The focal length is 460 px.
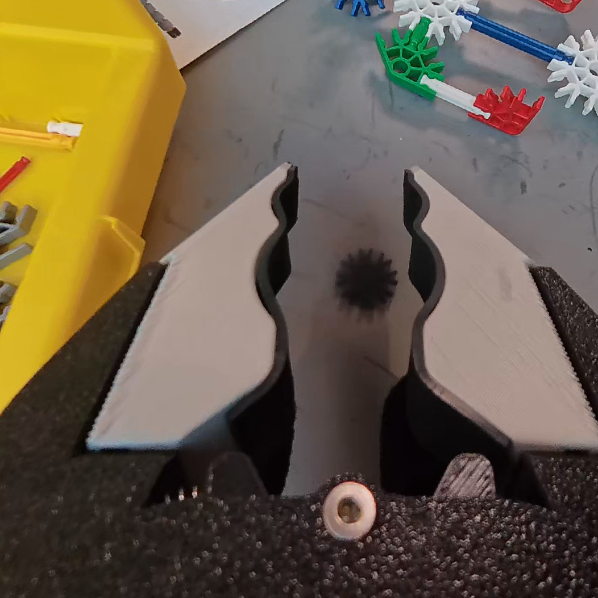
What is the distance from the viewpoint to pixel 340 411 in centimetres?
16.6

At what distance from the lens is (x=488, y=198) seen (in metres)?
0.175

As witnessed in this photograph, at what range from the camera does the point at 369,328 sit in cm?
17.0

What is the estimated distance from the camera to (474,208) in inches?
6.89

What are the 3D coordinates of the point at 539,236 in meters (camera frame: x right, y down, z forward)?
(0.097, -0.026, 0.170)

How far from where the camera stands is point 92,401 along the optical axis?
0.251ft

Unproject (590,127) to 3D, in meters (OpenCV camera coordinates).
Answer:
(0.129, -0.076, 0.176)

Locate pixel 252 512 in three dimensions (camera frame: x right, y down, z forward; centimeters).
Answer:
(-0.4, 2.3, 5.8)

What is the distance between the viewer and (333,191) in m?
0.182

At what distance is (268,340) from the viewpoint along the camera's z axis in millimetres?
82

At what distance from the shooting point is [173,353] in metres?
0.081

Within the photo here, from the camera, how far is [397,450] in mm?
162
